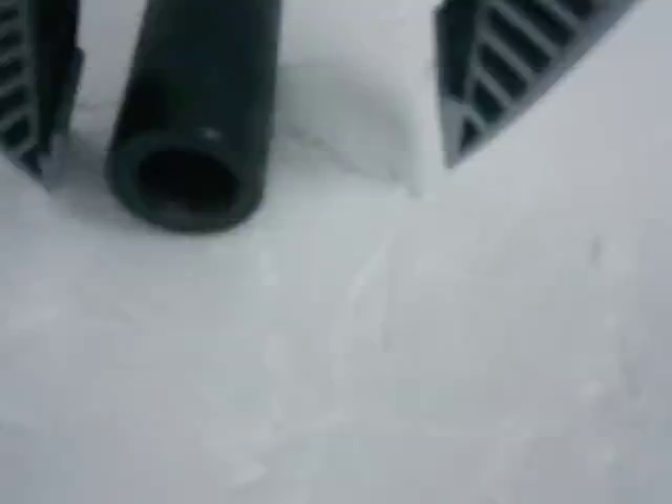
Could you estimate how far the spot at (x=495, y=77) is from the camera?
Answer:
Roughly 0.098 metres.
